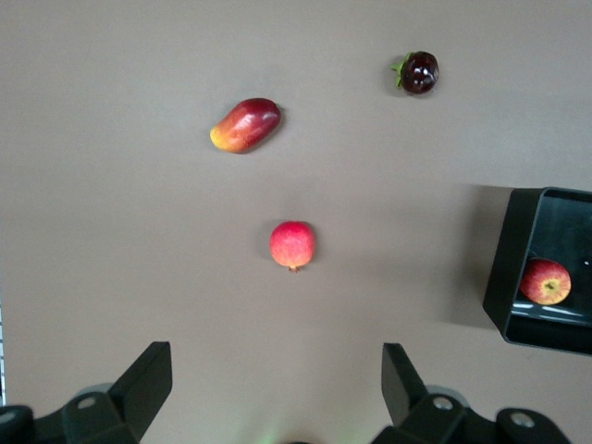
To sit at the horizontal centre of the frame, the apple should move left.
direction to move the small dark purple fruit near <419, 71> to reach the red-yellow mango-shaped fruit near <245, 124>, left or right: left
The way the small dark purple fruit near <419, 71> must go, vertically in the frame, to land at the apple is down.
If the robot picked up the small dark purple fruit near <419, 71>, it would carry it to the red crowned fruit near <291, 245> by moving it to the left in the frame.
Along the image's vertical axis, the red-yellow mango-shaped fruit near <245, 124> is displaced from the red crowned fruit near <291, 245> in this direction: up.
